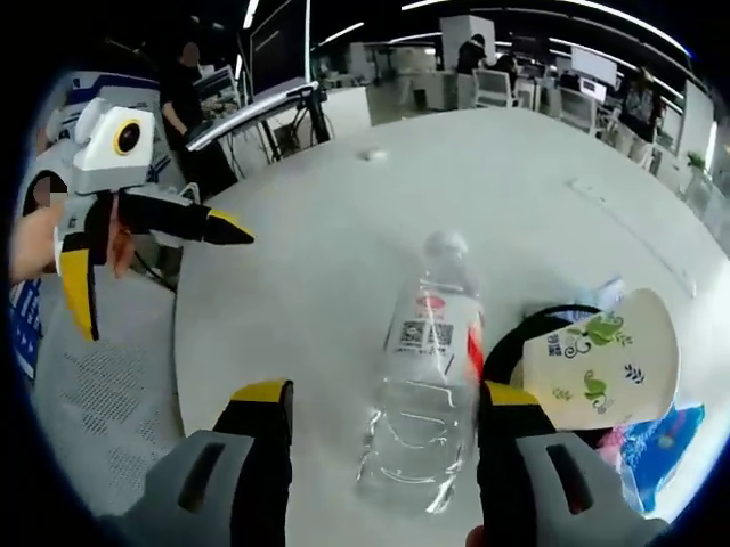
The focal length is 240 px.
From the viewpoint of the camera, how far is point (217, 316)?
0.204 metres

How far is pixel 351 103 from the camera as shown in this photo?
1.510 meters

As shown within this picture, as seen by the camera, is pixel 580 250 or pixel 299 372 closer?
pixel 299 372

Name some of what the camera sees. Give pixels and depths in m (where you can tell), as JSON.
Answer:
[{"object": "white bench", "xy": [319, 251], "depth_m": 0.240}, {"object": "clear bottle", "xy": [424, 376]}]

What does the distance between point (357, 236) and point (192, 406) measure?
0.778 ft

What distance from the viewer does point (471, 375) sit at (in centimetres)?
9.8

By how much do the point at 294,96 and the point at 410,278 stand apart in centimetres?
38.0

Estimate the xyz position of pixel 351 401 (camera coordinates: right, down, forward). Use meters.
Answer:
(-0.019, 0.081, 0.144)

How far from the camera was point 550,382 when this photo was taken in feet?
0.269

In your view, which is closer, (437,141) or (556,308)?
(556,308)

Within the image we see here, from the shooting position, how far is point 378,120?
10.071 ft

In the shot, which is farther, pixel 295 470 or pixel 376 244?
pixel 376 244

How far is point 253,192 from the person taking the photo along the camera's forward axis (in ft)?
1.231

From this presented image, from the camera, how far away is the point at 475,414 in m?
0.091

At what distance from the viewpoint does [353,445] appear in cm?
12.4

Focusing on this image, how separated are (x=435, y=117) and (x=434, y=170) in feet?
1.167

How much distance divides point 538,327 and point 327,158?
0.430 metres

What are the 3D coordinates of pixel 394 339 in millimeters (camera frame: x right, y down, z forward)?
(7, 30, 118)
